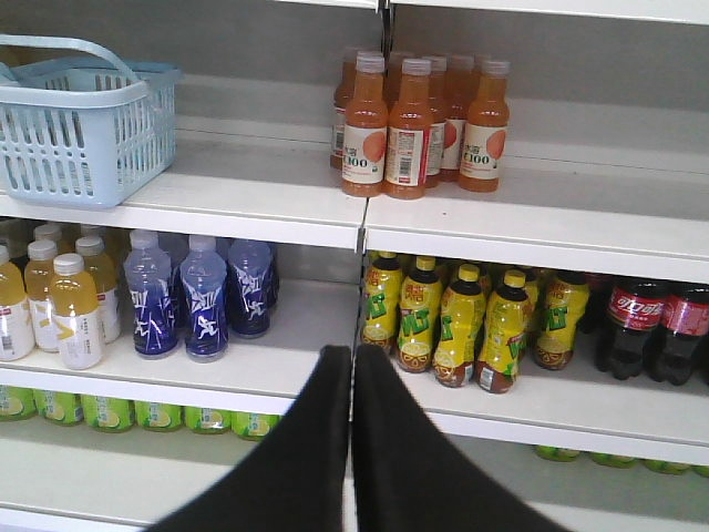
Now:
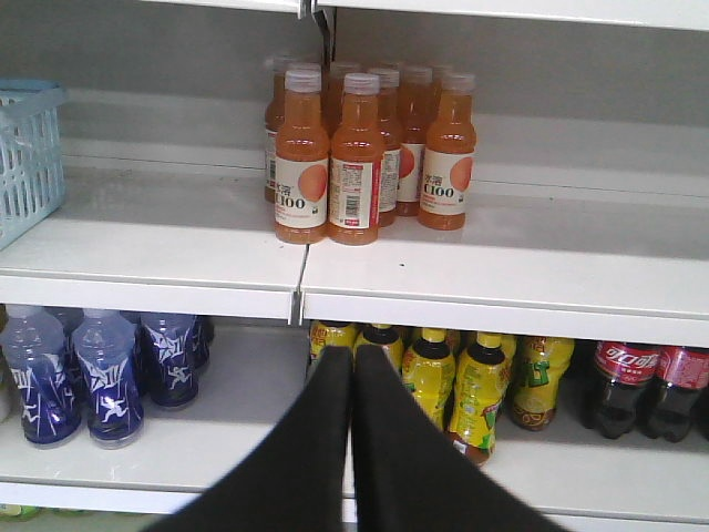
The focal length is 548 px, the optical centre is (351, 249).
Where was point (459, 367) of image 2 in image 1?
[488, 305]
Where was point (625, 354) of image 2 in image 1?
[633, 302]
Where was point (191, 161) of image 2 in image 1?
[268, 135]
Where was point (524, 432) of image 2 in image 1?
[544, 371]
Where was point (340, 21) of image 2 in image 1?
[399, 20]
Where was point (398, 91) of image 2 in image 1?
[445, 75]
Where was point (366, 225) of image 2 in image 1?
[415, 183]
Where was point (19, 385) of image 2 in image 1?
[136, 304]
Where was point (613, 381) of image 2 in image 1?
[623, 327]
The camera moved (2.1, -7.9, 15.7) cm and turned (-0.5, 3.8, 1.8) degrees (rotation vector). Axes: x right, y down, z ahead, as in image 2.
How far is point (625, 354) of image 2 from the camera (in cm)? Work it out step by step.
In image 1: (633, 302)
Lens distortion: small
Without the rotation = (633, 302) rotated by (0.5, -3.8, -1.8) degrees = (590, 288)
Shift in y = 288 - 354 = -66 px
Pixels from centre = 288 - 249 = 39 px
Depth = (focal length · move down - pixels from centre · move ahead) / shift = (548 · (-7.9) - 39 · 15.7) / (-66) = (-4329.2 - 612.3) / (-66) = -4941.5 / (-66) = 74.9 cm
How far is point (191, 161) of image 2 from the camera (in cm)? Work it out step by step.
In image 1: (268, 135)
Lens distortion: small
Without the rotation = (268, 135) rotated by (0.5, -3.8, -1.8) degrees = (227, 132)
Shift in x = 227 - 191 = 36 px
Pixels from centre = 227 - 351 = -124 px
Depth = (focal length · move right - pixels from centre · move ahead) / shift = (548 · 2.1 - (-124) · 15.7) / 36 = (1150.8 - (-1946.8)) / 36 = 3097.6 / 36 = 86.0 cm
